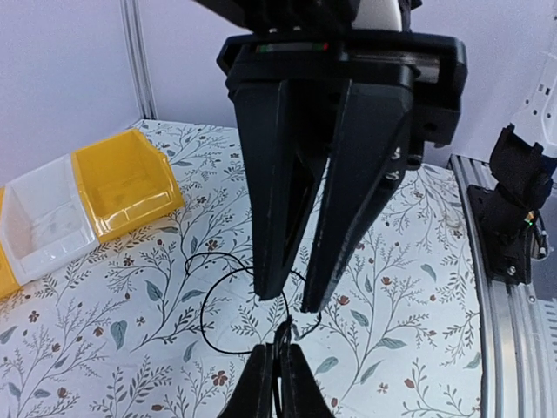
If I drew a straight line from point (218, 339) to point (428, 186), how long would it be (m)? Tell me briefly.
The real-world distance between point (218, 339) and point (428, 186) is approximately 0.386 m.

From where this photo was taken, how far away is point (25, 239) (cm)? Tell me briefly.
The depth of point (25, 239) is 31.3 cm.

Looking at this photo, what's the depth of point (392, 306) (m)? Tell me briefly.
Point (392, 306) appears at a camera distance of 0.279 m.

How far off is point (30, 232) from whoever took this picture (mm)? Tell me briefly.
From the viewpoint of this photo, point (30, 232) is 348 mm away.

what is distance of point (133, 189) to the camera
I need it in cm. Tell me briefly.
The range from the camera to point (133, 189) is 43.2 cm.

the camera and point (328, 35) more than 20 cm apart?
No

